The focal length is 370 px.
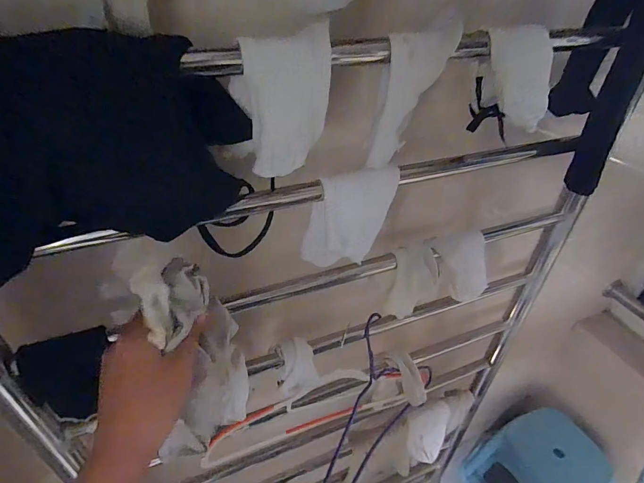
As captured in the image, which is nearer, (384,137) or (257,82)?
(257,82)

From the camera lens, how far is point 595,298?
44.62 inches

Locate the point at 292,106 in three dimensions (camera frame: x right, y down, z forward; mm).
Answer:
(-23, -108, 300)

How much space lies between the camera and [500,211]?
2.239 feet

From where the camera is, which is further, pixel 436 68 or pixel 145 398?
pixel 436 68

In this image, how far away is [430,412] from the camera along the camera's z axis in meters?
0.887

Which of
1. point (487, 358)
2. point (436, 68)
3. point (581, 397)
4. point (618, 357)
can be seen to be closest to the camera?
point (436, 68)

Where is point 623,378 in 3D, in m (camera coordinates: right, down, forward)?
(0.842, 0.381, 1.047)

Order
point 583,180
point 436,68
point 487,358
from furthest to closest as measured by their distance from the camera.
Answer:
point 487,358 → point 583,180 → point 436,68

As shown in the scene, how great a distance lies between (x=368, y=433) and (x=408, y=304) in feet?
1.434

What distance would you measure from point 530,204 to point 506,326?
25.1 centimetres

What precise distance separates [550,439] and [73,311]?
1.265 m

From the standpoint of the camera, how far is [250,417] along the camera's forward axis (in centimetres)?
55.9

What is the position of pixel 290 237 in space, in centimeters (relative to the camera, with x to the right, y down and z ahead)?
(-4.3, -0.5, 51.5)

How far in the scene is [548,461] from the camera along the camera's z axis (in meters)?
1.066

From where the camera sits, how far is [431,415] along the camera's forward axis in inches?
34.97

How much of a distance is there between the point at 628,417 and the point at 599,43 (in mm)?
1073

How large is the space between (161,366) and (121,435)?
0.052 meters

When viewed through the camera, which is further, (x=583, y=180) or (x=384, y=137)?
(x=583, y=180)

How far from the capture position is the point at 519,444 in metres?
1.088

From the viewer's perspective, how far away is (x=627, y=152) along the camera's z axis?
103.7cm

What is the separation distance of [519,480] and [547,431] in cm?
16.2

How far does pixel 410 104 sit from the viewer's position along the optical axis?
0.348 meters
